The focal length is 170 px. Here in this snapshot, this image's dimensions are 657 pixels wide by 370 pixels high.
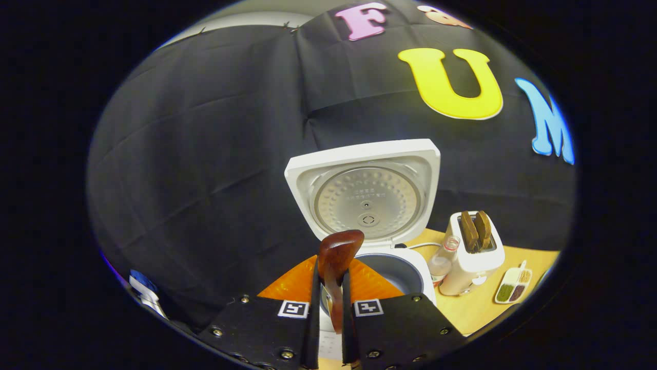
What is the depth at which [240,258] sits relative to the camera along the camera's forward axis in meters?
0.783

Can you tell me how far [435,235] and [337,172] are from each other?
0.528 metres

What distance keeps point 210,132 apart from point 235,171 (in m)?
0.254

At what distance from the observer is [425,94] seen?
355 millimetres

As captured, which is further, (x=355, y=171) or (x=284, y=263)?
(x=284, y=263)

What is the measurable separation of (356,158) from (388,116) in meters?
0.385

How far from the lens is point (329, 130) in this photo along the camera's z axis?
61.3 cm

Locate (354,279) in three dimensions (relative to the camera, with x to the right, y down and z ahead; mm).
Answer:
(17, 72, 97)

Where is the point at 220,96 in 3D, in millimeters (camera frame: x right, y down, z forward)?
(-509, -486, 518)

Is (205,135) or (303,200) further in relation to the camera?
(205,135)

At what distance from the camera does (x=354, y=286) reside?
89 mm

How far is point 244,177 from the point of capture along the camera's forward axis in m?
0.717

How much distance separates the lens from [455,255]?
0.746 ft

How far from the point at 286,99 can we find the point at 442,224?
85.4 centimetres

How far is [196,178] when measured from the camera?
577 mm

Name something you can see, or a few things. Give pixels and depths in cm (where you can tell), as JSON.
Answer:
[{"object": "pale wooden table", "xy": [477, 314]}, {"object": "cooker", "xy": [380, 267], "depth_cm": 31.4}, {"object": "spoon", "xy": [336, 267], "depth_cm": 9.8}]

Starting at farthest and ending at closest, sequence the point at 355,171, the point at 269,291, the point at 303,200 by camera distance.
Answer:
the point at 303,200
the point at 355,171
the point at 269,291

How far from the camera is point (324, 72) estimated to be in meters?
0.493
